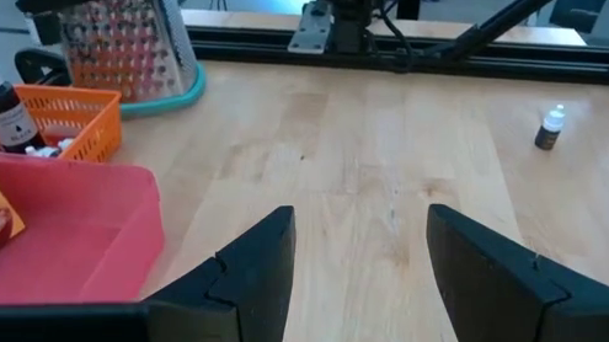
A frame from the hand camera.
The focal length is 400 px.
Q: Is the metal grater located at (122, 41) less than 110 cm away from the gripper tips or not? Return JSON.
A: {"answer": true}
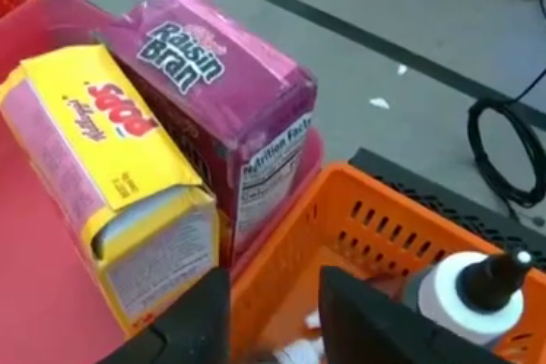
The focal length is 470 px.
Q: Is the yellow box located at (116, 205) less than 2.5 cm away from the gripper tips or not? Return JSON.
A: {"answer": false}
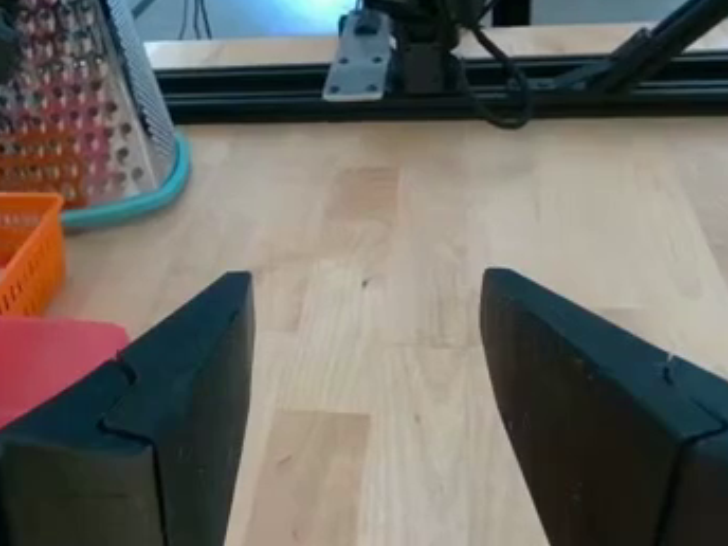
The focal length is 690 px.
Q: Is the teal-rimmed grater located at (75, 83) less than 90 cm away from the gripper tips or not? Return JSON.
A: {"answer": true}
